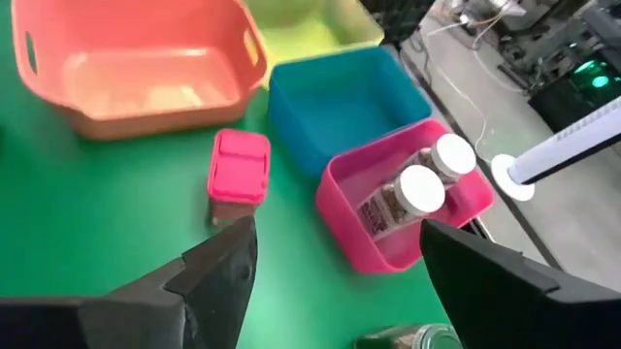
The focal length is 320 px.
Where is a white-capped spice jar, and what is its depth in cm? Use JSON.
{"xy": [408, 198], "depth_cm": 27.1}
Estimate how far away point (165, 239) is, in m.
0.295
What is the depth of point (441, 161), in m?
0.310
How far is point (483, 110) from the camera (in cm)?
203.6
